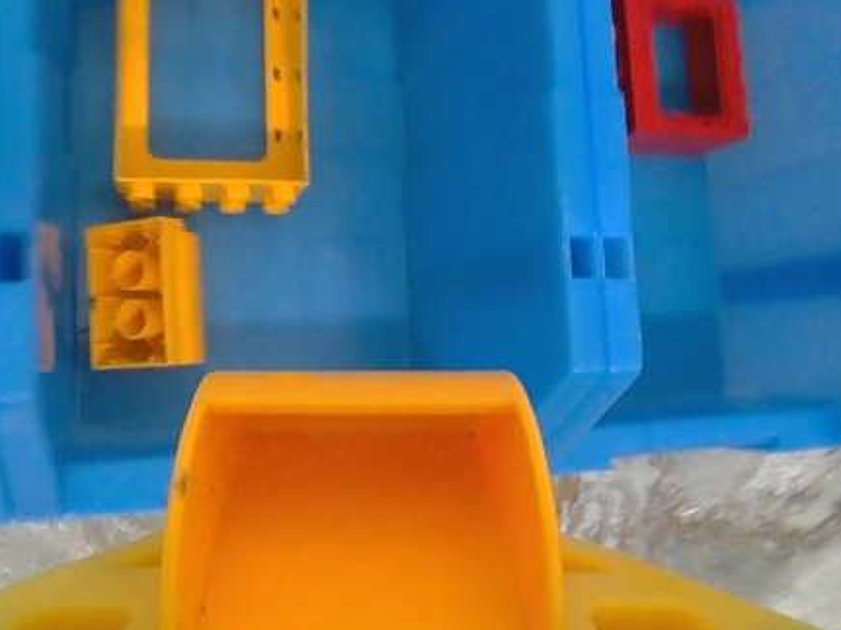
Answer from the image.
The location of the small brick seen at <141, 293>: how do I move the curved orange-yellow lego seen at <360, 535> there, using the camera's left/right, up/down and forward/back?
70 mm left, then 21 mm up, then 178 mm forward.
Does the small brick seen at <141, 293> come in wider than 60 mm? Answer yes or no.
No.
